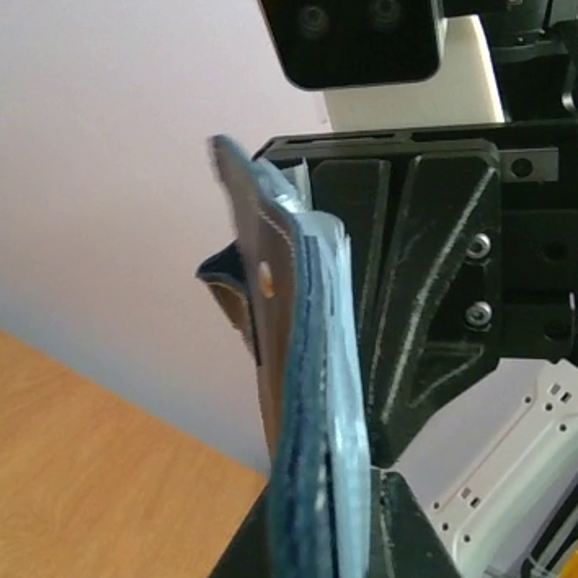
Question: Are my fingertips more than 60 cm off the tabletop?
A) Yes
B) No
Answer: B) No

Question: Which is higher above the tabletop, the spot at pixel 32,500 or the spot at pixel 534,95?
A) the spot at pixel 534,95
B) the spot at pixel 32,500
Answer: A) the spot at pixel 534,95

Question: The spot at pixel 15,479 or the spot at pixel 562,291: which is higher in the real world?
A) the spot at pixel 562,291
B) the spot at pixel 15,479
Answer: A) the spot at pixel 562,291

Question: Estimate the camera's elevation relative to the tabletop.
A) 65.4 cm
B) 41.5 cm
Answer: B) 41.5 cm

